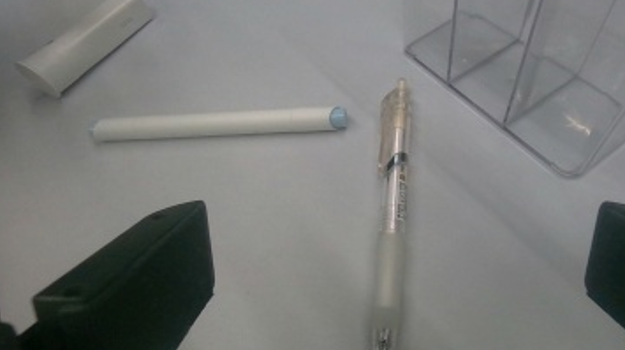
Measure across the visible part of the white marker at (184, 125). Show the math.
Actual size: about 14.3 cm
Edge pixels: (92, 130), (345, 118)
Size in pixels = sqrt((345 - 92)^2 + (130 - 118)^2) = 253 px
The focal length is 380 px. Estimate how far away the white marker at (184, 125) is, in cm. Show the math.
Depth = focal length * actual size / size in pixels = 380 * 14.3 / 253 = 21.5 cm
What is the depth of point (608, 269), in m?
0.083
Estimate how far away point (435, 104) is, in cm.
21.1
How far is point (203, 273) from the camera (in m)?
0.084
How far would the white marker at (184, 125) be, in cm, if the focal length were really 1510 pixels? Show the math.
Depth = focal length * actual size / size in pixels = 1510 * 14.3 / 253 = 85.3 cm
